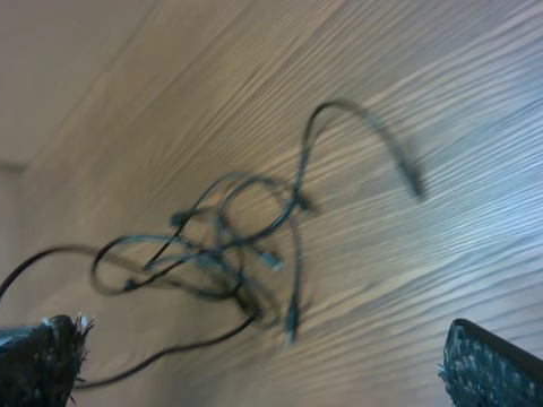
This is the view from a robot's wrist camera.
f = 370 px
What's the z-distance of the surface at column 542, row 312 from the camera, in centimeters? It's 25.8 centimeters away.
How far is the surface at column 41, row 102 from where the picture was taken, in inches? Roughly 30.5 inches from the viewpoint.
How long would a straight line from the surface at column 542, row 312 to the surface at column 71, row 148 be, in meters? Approximately 0.854 meters.
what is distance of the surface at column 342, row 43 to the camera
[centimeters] It's roughly 37.9 centimeters from the lens.
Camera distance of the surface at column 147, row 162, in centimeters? 59.6 centimeters from the camera.
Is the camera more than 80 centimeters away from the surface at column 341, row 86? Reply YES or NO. NO.
